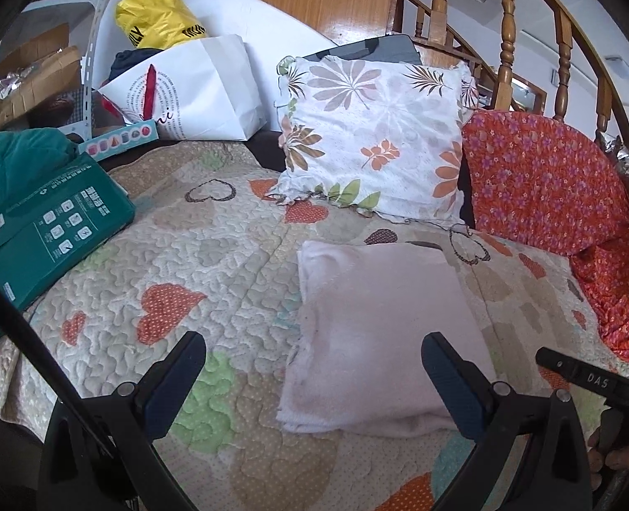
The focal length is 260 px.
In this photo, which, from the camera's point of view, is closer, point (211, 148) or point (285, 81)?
point (285, 81)

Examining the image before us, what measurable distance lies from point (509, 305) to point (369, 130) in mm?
430

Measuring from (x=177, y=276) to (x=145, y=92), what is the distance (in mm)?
481

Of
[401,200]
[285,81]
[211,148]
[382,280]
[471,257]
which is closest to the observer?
[382,280]

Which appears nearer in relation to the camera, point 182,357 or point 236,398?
point 182,357

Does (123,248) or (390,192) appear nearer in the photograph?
(123,248)

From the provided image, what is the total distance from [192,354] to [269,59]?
2.725 ft

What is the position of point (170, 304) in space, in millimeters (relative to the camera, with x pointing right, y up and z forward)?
(-166, -56, 259)

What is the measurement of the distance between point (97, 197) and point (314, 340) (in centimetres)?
40.9

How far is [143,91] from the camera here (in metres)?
0.406

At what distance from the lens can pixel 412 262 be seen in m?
0.340

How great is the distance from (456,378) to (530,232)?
732 mm

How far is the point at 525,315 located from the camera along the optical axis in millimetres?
318

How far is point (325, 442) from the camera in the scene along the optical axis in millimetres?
167

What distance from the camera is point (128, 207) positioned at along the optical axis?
339 mm

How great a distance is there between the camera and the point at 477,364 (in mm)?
192

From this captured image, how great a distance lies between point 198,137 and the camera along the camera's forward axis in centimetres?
57.7

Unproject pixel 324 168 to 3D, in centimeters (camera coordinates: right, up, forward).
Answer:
(2.1, 17.9, 50.8)

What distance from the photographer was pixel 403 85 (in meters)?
0.434

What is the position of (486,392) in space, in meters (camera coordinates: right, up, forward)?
(0.054, -0.043, 0.058)

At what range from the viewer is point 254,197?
0.495 meters

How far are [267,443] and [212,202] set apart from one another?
1.369ft

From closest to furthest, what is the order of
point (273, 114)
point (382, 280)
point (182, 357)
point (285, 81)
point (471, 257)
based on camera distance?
point (182, 357)
point (382, 280)
point (471, 257)
point (285, 81)
point (273, 114)
